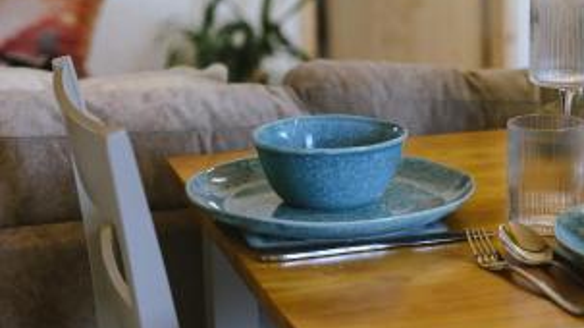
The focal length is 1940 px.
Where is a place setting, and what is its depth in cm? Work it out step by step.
Location: (332, 190)
Endpoints: (187, 188), (471, 191)
Size in pixels = sqrt((471 - 187)^2 + (191 - 188)^2) = 284 px
Physical size: about 27.0 cm
Distance from the camera = focal length * physical size / size in pixels = 1940 * 27.0 / 284 = 184.4 cm
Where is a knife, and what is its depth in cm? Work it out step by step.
Location: (359, 247)
Endpoints: (257, 257), (463, 236)
Size in pixels = sqrt((463 - 257)^2 + (257 - 236)^2) = 207 px
Physical size: about 19.0 cm
Distance from the camera = focal length * physical size / size in pixels = 1940 * 19.0 / 207 = 178.1 cm
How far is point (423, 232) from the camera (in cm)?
184.4
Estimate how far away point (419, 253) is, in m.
1.805
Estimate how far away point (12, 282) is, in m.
2.087
